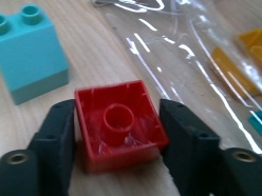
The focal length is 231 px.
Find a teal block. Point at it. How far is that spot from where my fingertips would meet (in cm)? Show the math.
Where the fingertips would meet: pixel (116, 114), depth: about 11.2 cm
Teal block: pixel (24, 55), depth: about 10.8 cm
Ahead = object depth - fingertip depth = 10.8 - 11.2 = -0.4 cm
Right of the fingertips: about -4.3 cm
Down from the fingertips: about -2.8 cm
Total distance = sqrt(ahead^2 + right^2 + down^2) = sqrt((-0.4)^2 + (-4.3)^2 + (-2.8)^2) = 5.1 cm
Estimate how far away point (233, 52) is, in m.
0.12
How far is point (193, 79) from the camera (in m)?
0.14
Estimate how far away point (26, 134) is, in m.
0.11
